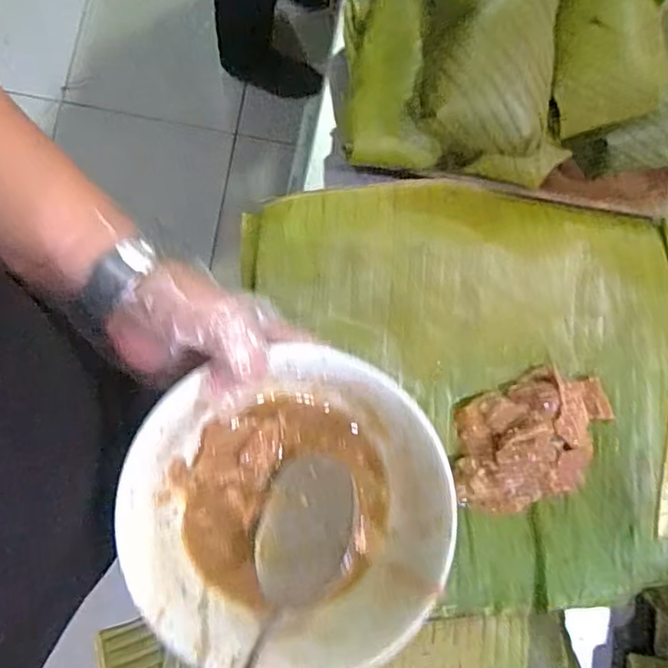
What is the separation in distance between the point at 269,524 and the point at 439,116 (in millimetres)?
268

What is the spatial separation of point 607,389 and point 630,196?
5.84 inches

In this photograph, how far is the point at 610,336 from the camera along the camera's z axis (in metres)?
0.465

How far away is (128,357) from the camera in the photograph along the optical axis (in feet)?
1.085

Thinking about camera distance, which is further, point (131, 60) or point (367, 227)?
point (131, 60)

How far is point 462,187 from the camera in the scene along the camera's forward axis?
1.485ft

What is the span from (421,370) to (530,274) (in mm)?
112

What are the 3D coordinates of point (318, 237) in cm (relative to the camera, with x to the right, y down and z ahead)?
(-1.2, -7.3, 45.0)

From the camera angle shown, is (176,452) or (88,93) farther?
(88,93)

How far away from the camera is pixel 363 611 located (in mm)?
335

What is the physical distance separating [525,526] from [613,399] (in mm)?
116

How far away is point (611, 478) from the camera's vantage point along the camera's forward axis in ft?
1.506

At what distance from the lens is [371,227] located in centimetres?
45.3

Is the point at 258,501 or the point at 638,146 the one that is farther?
the point at 638,146

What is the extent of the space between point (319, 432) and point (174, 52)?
134.3 centimetres

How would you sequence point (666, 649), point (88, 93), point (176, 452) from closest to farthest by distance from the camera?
1. point (176, 452)
2. point (666, 649)
3. point (88, 93)

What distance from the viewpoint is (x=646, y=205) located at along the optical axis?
46.7 cm

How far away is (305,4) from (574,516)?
3.998ft

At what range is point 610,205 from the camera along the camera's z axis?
1.528ft

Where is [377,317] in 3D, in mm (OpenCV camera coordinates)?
(33, -13, 455)

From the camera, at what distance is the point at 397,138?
42.4cm

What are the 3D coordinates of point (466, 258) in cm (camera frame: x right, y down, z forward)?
(10.1, -5.8, 45.9)

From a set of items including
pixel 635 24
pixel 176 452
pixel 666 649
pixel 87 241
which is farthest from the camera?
pixel 666 649
